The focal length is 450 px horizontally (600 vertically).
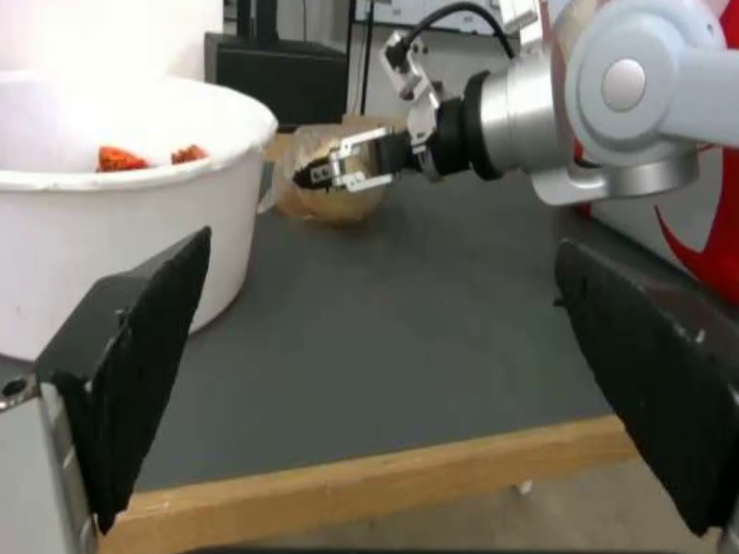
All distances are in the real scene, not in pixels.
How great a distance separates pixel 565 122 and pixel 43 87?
41.7 centimetres

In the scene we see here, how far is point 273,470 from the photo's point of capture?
21.9 centimetres

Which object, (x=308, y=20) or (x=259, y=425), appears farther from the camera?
(x=308, y=20)

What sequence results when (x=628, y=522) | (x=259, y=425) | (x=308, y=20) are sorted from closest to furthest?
(x=259, y=425) → (x=628, y=522) → (x=308, y=20)

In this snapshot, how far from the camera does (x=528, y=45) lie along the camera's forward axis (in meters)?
0.34

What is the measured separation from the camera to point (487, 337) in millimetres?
329

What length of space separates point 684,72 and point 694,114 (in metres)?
0.02

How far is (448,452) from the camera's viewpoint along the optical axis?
248 mm

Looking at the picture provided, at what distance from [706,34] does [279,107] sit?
528mm

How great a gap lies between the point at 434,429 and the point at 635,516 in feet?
4.68

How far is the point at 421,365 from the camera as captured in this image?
0.966ft

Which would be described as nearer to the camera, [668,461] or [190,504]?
[668,461]

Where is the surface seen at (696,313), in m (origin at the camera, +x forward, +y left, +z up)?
(0.094, -0.067, -0.005)

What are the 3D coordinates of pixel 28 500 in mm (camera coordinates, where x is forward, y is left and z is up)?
(60, 48, -24)

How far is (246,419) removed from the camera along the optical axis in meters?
0.24

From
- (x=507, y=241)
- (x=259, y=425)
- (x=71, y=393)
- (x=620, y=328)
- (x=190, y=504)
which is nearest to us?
(x=71, y=393)

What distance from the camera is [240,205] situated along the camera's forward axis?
288 mm

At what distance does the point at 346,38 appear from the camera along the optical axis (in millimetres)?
2847

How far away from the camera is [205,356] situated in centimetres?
27.0

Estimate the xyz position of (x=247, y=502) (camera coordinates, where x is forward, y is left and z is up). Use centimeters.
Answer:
(21.3, 5.8, -8.1)

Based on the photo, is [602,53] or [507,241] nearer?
[602,53]

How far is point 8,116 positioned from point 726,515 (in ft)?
1.44

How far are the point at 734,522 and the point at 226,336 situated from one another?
0.26 m
